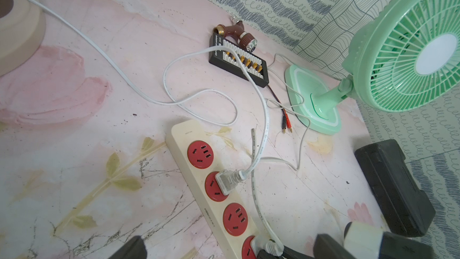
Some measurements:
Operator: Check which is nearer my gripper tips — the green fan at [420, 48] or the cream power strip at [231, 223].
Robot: The cream power strip.
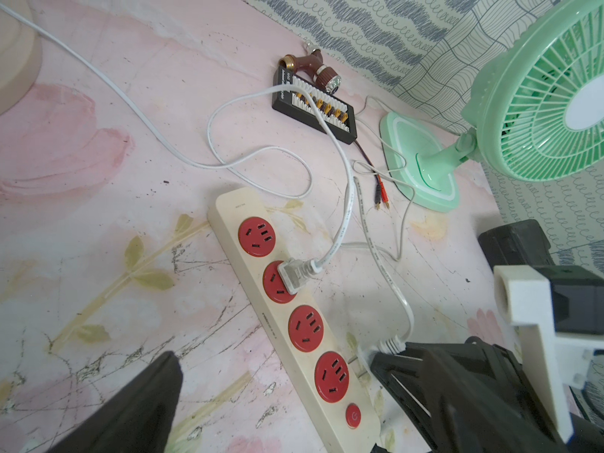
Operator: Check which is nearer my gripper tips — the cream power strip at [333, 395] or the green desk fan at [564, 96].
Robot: The cream power strip.
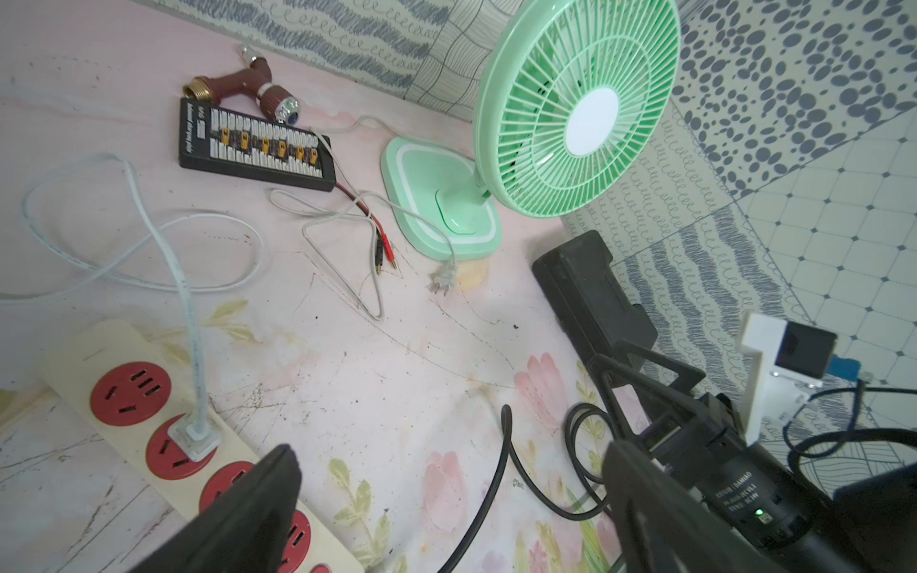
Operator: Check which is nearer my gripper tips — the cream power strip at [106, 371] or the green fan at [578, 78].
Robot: The cream power strip.
